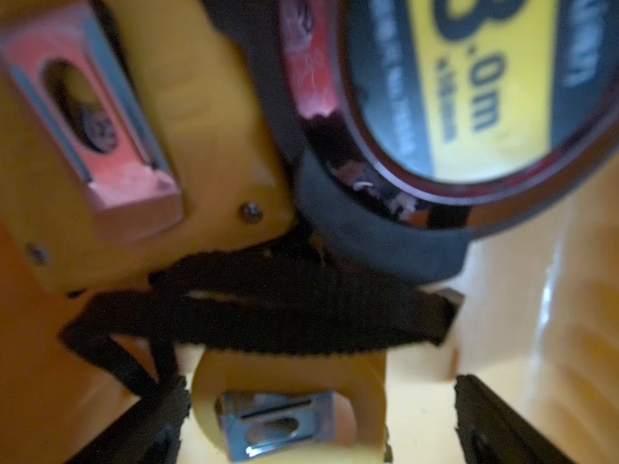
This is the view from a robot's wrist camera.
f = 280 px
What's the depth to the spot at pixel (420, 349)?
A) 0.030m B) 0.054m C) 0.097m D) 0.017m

C) 0.097m

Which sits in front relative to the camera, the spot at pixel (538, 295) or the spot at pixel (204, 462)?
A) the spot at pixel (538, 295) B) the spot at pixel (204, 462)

A) the spot at pixel (538, 295)

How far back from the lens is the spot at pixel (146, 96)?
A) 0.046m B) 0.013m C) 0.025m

A) 0.046m

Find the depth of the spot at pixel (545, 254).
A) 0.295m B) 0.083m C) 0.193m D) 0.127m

B) 0.083m

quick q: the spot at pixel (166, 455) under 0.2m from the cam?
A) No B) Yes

B) Yes

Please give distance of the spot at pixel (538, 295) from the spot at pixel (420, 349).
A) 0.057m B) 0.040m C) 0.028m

B) 0.040m

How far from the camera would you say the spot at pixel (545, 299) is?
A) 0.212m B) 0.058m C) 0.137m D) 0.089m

D) 0.089m

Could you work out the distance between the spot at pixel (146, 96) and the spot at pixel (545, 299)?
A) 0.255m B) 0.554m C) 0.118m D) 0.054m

C) 0.118m

